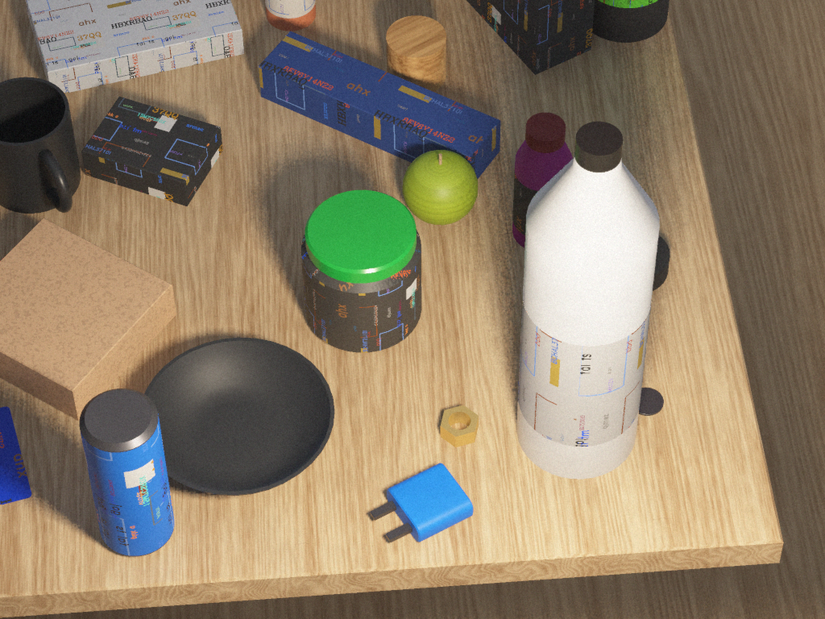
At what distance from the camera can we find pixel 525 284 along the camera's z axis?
1.576 meters

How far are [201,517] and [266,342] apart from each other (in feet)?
0.474

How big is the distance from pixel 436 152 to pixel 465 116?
0.060 m

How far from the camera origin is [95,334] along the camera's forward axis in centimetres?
173.3

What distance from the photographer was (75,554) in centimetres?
165.4

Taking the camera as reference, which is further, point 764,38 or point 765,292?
point 764,38

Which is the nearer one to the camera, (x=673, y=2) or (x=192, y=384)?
(x=192, y=384)

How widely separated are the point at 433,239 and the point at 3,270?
334 mm

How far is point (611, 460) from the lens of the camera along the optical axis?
66.35 inches

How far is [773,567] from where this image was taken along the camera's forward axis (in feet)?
8.072

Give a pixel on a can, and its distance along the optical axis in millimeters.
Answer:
(127,471), 1569 millimeters

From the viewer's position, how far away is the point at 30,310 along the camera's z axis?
174.8cm

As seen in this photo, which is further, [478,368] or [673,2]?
[673,2]

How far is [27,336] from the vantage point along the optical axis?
5.683 ft

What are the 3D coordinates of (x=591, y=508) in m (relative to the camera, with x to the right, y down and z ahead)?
(0.129, 0.143, 1.675)

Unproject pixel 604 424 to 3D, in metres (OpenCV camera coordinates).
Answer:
(0.135, 0.081, 1.645)

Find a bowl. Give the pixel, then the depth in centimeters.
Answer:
(241, 415), 172.6 centimeters

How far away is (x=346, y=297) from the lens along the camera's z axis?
1.711 metres

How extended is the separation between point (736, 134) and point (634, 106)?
0.954m
